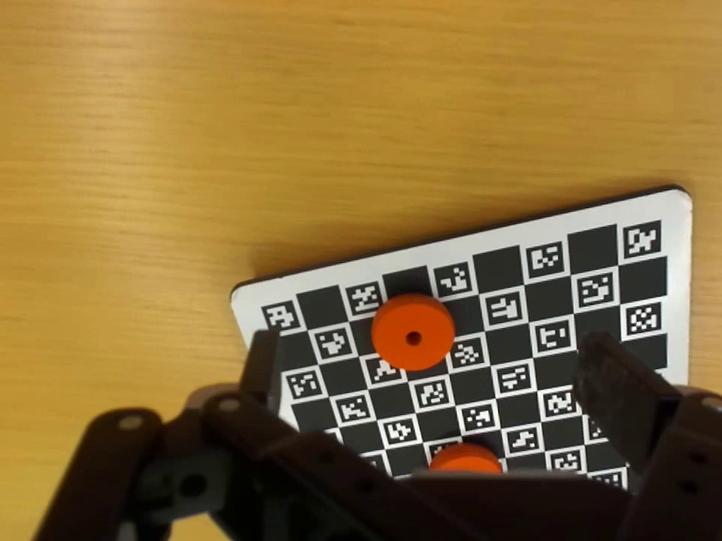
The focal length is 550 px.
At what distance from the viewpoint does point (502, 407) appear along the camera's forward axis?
279 mm

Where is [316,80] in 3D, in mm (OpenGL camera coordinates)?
(-18, 76, -219)

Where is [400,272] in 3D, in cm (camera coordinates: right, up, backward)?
(1.7, -0.1, -24.5)

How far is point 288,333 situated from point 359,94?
11.1 cm

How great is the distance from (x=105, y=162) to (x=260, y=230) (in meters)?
0.07

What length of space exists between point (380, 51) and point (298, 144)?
0.05 metres

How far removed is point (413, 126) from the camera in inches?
8.90

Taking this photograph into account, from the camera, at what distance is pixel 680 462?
3.66 inches

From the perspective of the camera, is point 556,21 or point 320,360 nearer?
point 556,21

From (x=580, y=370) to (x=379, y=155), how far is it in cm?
11.7

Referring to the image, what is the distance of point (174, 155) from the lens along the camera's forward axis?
0.770 feet

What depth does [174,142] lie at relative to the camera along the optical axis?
232 millimetres

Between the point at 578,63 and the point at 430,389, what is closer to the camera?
the point at 578,63

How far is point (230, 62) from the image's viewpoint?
0.22 meters

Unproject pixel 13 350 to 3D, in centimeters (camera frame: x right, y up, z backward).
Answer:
(-18.8, -4.3, -28.8)

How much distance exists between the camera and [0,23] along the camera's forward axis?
21.3 centimetres

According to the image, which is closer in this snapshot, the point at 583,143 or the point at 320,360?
the point at 583,143

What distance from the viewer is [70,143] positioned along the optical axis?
0.23 metres

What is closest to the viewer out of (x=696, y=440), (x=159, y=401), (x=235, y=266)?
(x=696, y=440)

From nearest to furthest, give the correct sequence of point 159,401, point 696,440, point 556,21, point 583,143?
point 696,440 < point 556,21 < point 583,143 < point 159,401

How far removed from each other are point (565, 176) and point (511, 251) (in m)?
0.04

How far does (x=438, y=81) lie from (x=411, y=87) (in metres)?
0.01

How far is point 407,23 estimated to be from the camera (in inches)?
8.23
